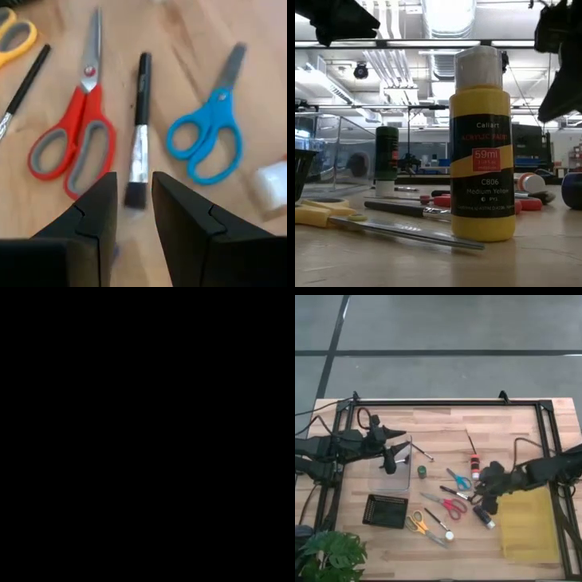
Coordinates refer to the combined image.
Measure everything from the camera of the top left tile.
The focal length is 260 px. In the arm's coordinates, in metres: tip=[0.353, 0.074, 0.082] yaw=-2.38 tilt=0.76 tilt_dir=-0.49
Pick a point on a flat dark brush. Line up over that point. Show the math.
Flat dark brush: pixel (139, 136)
Spot straight below the gripper: (165, 208)
Error right in the image ≈ -0.015 m
Error up in the image ≈ 0.057 m
Image right, in the arm's axes = (cos(yaw), sin(yaw)) = (cos(-2.38), sin(-2.38)) = (-0.724, -0.690)
Image up, in the arm's axes = (-sin(yaw), cos(yaw)) = (0.690, -0.724)
Move = error right × image right + error up × image up = -0.015 × (-0.724, -0.690) + 0.057 × (0.690, -0.724) = (0.050, -0.031) m
Goal = tip + move = (0.353, 0.074) + (0.050, -0.031) = (0.403, 0.043) m
Length of the move = √(0.050² + (-0.031)²) = 0.059 m
Lined up to begin with (within 0.02 m)? 0.059 ≥ 0.02, so no
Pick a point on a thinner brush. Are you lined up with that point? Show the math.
Thinner brush: pixel (16, 99)
Spot straight below the gripper: (165, 208)
Error right in the image ≈ -0.135 m
Error up in the image ≈ 0.106 m
Image right, in the arm's axes = (cos(yaw), sin(yaw)) = (cos(-2.38), sin(-2.38)) = (-0.724, -0.690)
Image up, in the arm's axes = (-sin(yaw), cos(yaw)) = (0.690, -0.724)
Move = error right × image right + error up × image up = -0.135 × (-0.724, -0.690) + 0.106 × (0.690, -0.724) = (0.171, 0.016) m
Goal = tip + move = (0.353, 0.074) + (0.171, 0.016) = (0.524, 0.090) m
Length of the move = √(0.171² + 0.016²) = 0.172 m
Lined up (within 0.02 m)? 0.172 ≥ 0.02, so no
